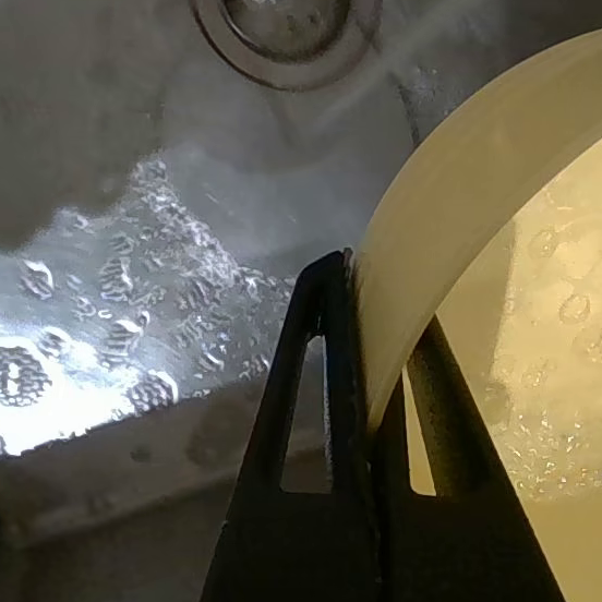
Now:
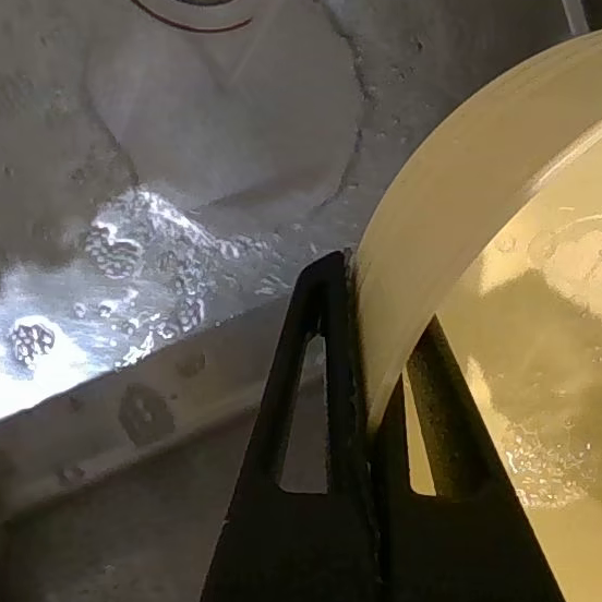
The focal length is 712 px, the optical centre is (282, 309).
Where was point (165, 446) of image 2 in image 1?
[193, 488]
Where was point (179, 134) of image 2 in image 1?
[243, 185]
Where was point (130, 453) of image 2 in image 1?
[158, 491]
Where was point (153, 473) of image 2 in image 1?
[180, 516]
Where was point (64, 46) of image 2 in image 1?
[143, 87]
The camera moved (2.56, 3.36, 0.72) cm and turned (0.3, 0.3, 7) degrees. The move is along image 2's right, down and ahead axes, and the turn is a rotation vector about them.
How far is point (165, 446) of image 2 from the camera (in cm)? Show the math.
Match in image 1: (193, 488)
Lens distortion: small
Corrected for the turn = (193, 488) rotated by (-0.3, -0.3, -7) degrees = (212, 502)
Shift in y = 502 - 446 = 56 px
Pixels from centre = 502 - 309 = 193 px
Depth = (focal length × move down - pixels from centre × move ahead) / shift = (712 × 3.36 - 193 × 0.72) / 56 = (2392.32 - 138.96) / 56 = 2253.36 / 56 = 40.2 cm
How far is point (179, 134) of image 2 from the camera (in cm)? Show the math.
Match in image 1: (243, 185)
Lens distortion: small
Corrected for the turn = (243, 185) rotated by (-0.3, -0.3, -7) degrees = (225, 195)
Shift in y = 195 - 134 = 61 px
Pixels from centre = 195 - 309 = -114 px
Depth = (focal length × move down - pixels from centre × move ahead) / shift = (712 × 3.36 - (-114) × 0.72) / 61 = (2392.32 - (-82.08)) / 61 = 2474.4 / 61 = 40.6 cm
